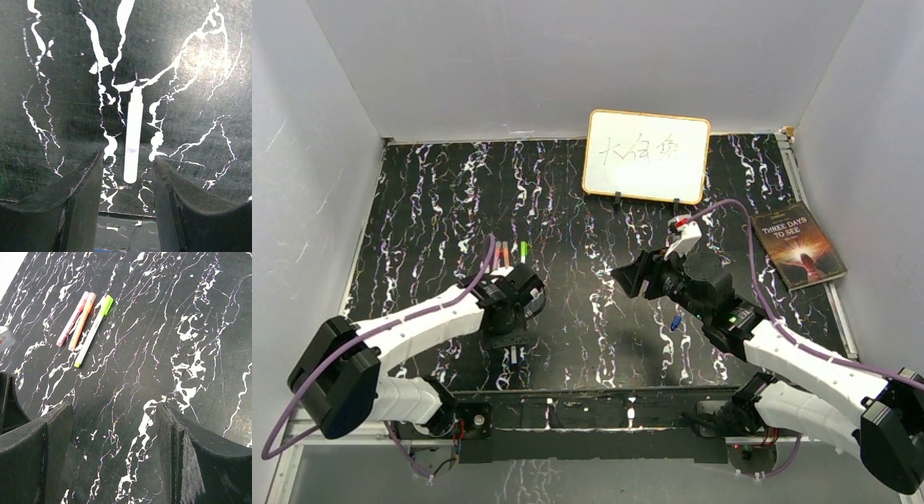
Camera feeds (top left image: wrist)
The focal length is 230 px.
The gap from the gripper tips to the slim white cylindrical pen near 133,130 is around 2 centimeters.
